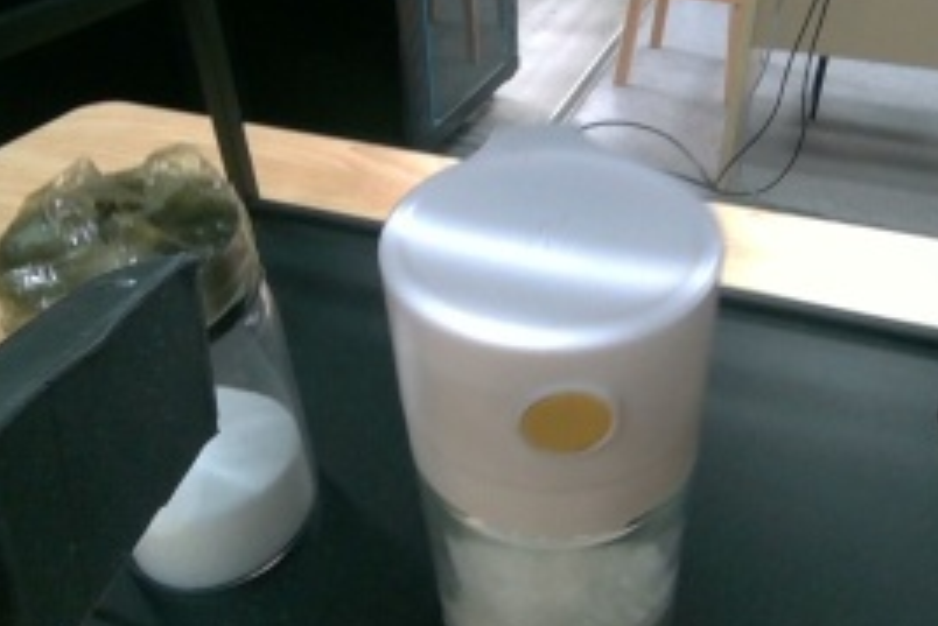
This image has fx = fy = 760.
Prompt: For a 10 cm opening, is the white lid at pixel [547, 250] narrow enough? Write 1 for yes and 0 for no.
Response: 1

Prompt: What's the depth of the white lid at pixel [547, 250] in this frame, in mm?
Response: Estimated at 128 mm.

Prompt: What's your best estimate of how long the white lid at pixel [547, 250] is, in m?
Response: I'd say 0.077 m.

